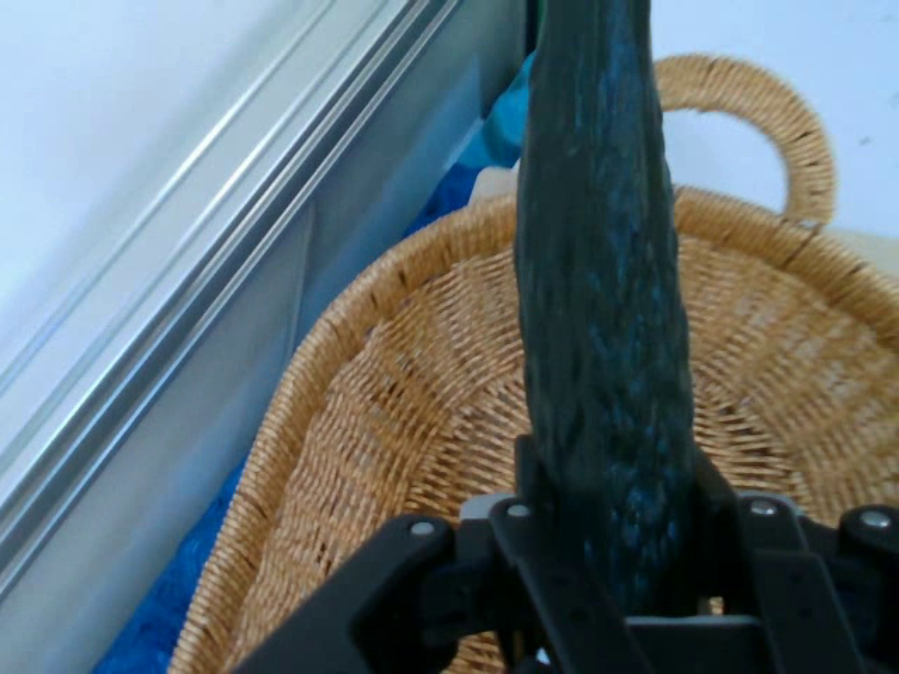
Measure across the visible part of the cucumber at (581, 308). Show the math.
True size ≈ 2.8 cm
Edges: (518, 312), (681, 304)
Size in pixels = √((681 − 518)² + (312 − 304)²) = 163 px
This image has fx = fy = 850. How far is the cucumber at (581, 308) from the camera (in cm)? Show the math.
Depth = focal length × true size ÷ size in pixels = 850 × 2.8 ÷ 163 = 14.6 cm
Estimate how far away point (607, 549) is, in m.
0.145
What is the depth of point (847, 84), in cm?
46.3
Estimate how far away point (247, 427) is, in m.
0.607
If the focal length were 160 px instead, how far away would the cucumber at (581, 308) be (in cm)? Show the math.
Depth = focal length × true size ÷ size in pixels = 160 × 2.8 ÷ 163 = 2.7 cm
